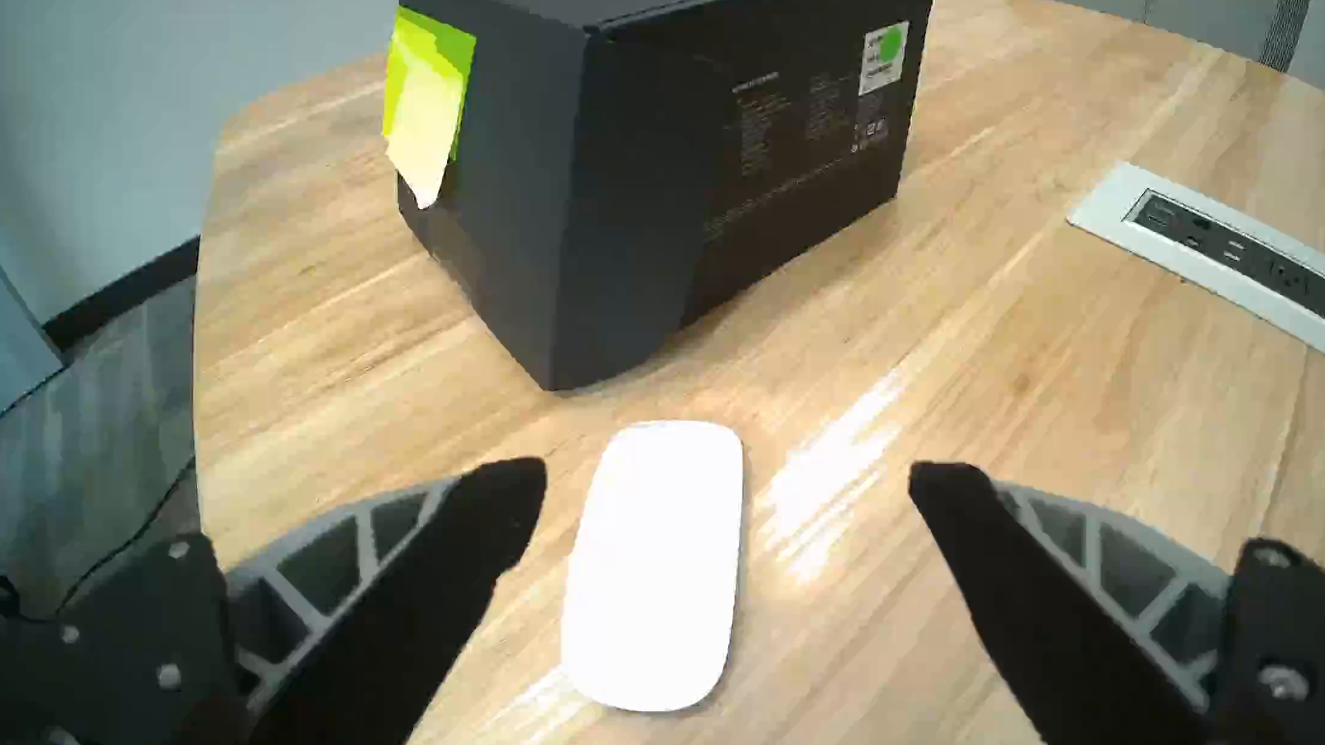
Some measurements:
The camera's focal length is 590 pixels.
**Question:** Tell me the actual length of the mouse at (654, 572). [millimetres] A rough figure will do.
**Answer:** Somewhere around 110 mm.

